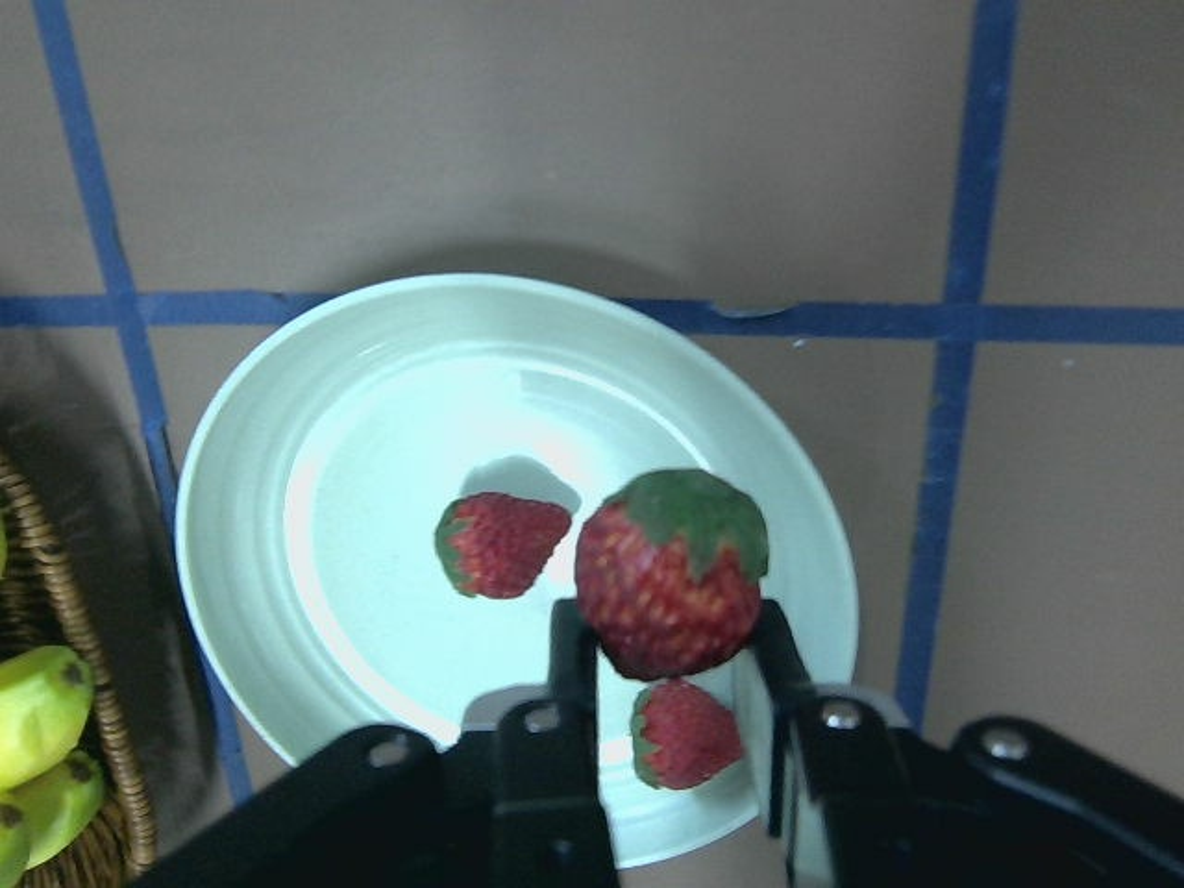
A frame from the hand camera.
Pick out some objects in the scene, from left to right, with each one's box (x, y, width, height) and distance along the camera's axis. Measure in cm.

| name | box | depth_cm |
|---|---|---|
| brown wicker basket | [0, 450, 155, 438] | 25.5 |
| green banana | [0, 646, 94, 144] | 23.3 |
| green banana | [11, 749, 94, 121] | 25.9 |
| white plate | [178, 274, 679, 594] | 25.0 |

